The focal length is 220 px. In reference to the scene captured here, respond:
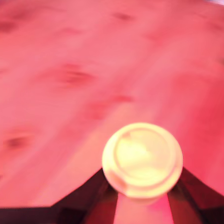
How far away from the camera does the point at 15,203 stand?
0.23m

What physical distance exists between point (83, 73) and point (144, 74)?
0.311ft

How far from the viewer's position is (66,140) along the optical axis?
0.27 m

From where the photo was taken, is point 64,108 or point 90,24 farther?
point 90,24

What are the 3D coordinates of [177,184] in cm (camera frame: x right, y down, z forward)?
(2.7, 3.0, 9.1)

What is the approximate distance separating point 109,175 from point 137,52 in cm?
32.5

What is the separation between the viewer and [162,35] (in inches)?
16.43

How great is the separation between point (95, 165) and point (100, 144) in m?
0.03

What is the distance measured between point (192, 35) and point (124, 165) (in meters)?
0.39

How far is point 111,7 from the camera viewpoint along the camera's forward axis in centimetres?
50.4

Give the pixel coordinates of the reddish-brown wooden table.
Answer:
(70, 66)

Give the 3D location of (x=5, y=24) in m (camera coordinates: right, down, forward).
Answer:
(-0.212, -0.176, 0.473)

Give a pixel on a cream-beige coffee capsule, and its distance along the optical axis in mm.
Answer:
[142, 158], 93 mm

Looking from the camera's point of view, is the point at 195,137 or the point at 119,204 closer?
the point at 119,204

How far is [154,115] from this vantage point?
29.0 centimetres

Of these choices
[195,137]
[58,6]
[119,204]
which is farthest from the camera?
[58,6]

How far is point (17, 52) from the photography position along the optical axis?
15.89 inches

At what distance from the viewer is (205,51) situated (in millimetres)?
377

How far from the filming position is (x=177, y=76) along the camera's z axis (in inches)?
13.30
